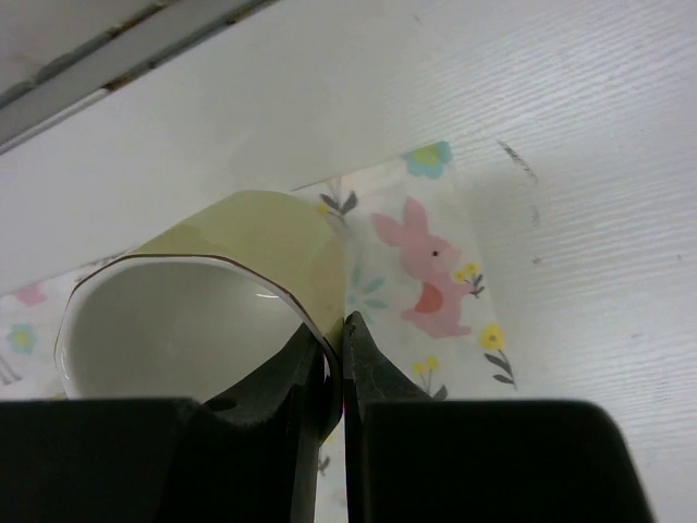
the spot at 642,350/the spot at 28,379 closer to camera	the spot at 642,350
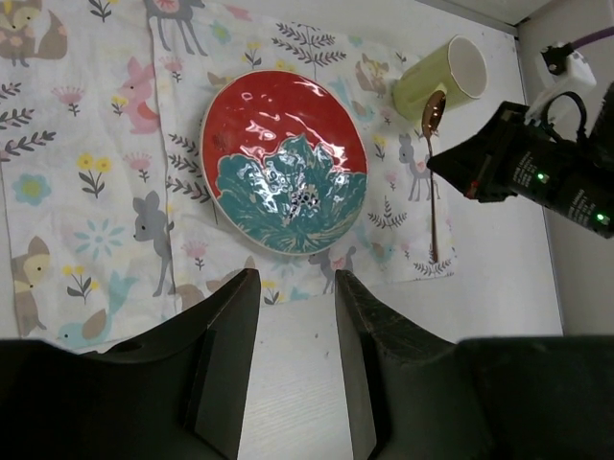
the spot at 236,426/the spot at 42,56 closer to camera	the spot at 236,426
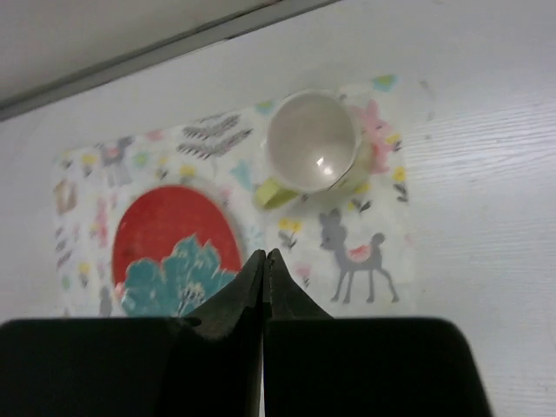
the spot at 140,74/the spot at 466,231 closer to camera	the spot at 466,231
